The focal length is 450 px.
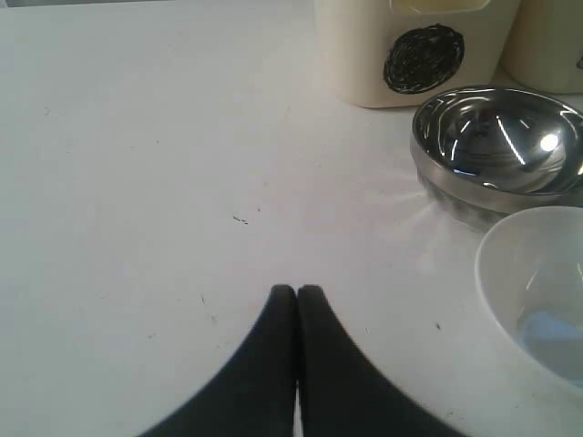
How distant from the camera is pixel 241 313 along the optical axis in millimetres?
246

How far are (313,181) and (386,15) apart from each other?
0.425 feet

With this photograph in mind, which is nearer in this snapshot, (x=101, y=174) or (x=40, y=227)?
(x=40, y=227)

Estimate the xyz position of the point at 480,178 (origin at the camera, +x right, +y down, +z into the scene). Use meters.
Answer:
(0.127, -0.013, 0.300)

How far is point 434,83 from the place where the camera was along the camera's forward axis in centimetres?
37.2

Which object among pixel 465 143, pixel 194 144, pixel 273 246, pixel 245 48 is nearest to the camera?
pixel 273 246

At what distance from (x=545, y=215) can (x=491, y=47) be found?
179 mm

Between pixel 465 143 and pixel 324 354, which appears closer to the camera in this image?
pixel 324 354

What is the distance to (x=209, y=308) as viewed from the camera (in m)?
0.25

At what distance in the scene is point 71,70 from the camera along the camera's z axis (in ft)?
1.55

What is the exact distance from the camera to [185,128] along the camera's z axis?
15.28 inches

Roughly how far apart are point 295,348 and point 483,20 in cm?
32.3

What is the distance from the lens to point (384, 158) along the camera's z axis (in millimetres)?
349

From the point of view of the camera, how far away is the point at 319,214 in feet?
1.00

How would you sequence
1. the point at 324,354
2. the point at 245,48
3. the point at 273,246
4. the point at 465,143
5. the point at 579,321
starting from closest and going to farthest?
the point at 324,354
the point at 579,321
the point at 273,246
the point at 465,143
the point at 245,48

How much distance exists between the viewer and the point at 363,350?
0.23m

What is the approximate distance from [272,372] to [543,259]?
0.21 metres

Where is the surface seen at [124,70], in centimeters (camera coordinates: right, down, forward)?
(-17.4, -13.4, 47.4)

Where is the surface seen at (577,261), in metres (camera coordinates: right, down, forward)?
(0.152, 0.034, 0.239)

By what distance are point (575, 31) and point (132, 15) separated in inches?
20.14

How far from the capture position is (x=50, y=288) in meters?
0.26

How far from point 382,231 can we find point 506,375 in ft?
0.35

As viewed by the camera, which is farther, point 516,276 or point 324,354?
point 516,276
